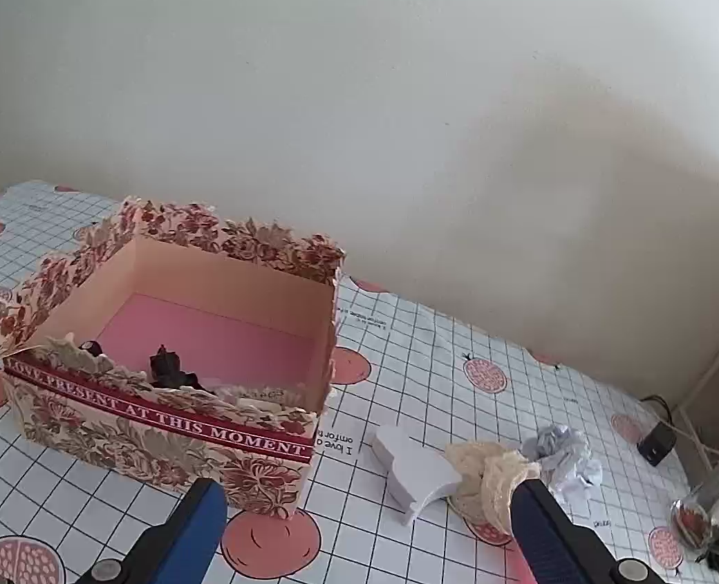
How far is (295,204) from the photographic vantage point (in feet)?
2.18

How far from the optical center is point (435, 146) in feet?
1.95

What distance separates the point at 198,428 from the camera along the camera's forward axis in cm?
22.6

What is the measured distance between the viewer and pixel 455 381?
1.599 feet

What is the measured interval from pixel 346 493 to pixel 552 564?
0.26 m

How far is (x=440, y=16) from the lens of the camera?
51.0 cm

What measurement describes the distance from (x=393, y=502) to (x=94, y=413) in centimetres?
23.8

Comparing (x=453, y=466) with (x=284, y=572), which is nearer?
(x=284, y=572)

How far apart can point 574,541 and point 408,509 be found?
0.24 metres

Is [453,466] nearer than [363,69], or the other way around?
[453,466]

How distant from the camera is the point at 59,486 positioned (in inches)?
8.89

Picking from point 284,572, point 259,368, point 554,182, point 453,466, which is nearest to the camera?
point 284,572

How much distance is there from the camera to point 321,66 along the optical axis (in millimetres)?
572

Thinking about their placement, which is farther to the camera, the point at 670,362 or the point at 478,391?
the point at 670,362

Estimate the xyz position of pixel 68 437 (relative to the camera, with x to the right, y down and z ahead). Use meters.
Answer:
(-0.208, 0.092, 0.237)

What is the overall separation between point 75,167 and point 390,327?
2.309 ft

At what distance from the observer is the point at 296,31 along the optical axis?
0.55 meters

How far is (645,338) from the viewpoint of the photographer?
24.89 inches

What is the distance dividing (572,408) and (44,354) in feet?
1.96

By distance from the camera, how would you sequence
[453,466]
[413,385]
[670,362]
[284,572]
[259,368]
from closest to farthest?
[284,572] < [453,466] < [259,368] < [413,385] < [670,362]

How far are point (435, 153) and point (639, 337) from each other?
47.1cm

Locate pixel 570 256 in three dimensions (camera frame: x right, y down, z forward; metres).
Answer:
(0.329, -0.067, 0.613)

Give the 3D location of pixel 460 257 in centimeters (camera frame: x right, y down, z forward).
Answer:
(15.7, -5.7, 65.2)
